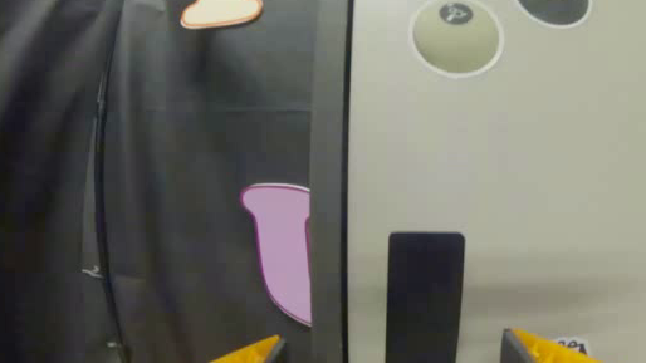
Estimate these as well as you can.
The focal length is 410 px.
How much distance separates the camera from point (x=478, y=195)?
[A] 23.1 centimeters
[B] 16.2 centimeters
[B] 16.2 centimeters
In terms of distance from the camera, does point (x=460, y=220) exceed point (x=224, y=182)?
[A] No
[B] Yes
[A] No
What's the camera depth reading for point (x=86, y=106)?
[A] 69.6 centimeters
[B] 112.8 centimeters
[A] 69.6 centimeters
Point (x=255, y=250) is how far from the camera?
[A] 33.2 centimeters
[B] 64.7 centimeters
[C] 125.8 centimeters
[B] 64.7 centimeters
I'd like the distance from the camera to point (x=635, y=45).
[A] 14.4 centimeters
[B] 29.3 centimeters
[A] 14.4 centimeters
